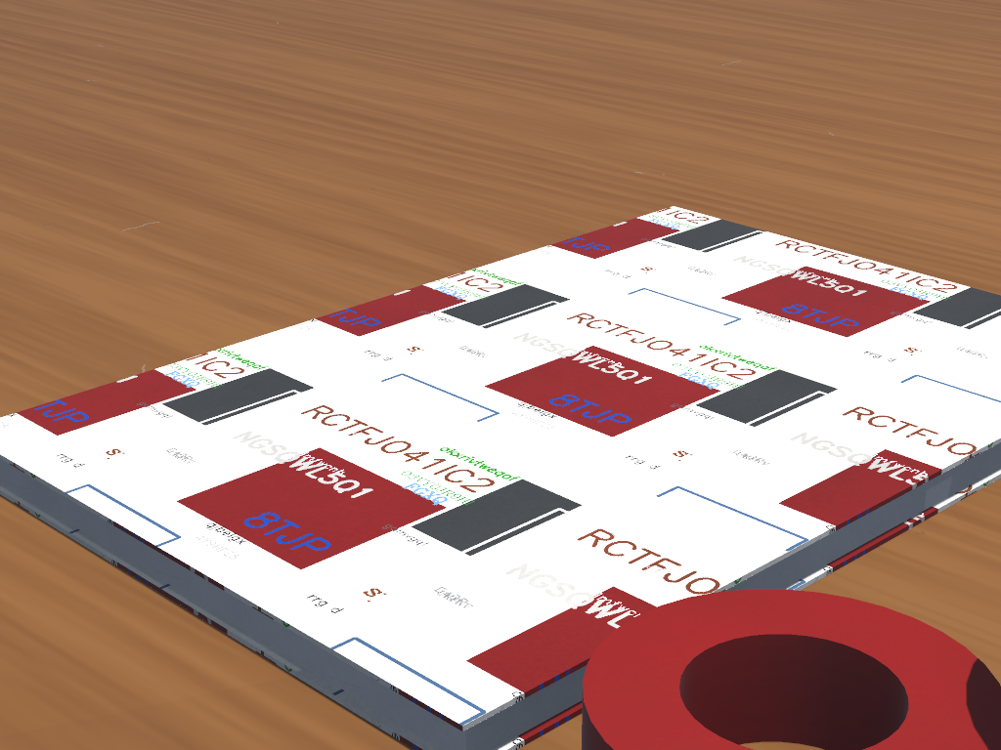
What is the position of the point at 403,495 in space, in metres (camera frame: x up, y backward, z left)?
(-0.022, -0.334, 0.018)

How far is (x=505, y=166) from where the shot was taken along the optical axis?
57.7 centimetres

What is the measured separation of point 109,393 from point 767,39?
0.448m

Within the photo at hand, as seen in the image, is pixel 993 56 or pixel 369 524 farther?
pixel 993 56

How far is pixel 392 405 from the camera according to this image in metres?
0.373

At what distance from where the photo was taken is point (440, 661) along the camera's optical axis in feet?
0.918

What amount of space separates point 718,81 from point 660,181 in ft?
0.457

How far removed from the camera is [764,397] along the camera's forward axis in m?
0.376

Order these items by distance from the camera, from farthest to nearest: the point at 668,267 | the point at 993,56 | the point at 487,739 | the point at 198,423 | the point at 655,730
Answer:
the point at 993,56 → the point at 668,267 → the point at 198,423 → the point at 487,739 → the point at 655,730

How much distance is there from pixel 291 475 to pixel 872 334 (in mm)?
145

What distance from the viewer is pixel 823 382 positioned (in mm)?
384

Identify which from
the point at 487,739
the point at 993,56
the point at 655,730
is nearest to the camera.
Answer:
the point at 655,730

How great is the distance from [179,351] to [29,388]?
3.8cm

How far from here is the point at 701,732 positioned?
24.4cm

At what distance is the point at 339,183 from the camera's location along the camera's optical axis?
56.0cm

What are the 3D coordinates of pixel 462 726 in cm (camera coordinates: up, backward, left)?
(-5.1, -26.3, 0.6)

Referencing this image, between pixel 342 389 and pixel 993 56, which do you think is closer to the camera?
pixel 342 389

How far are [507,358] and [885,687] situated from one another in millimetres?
155

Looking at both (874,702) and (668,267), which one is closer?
(874,702)

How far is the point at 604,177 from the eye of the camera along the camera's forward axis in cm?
56.5

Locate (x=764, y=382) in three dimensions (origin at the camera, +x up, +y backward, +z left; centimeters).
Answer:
(-0.2, -38.4, -5.6)

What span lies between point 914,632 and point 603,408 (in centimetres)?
11.5

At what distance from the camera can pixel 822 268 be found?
0.453 m
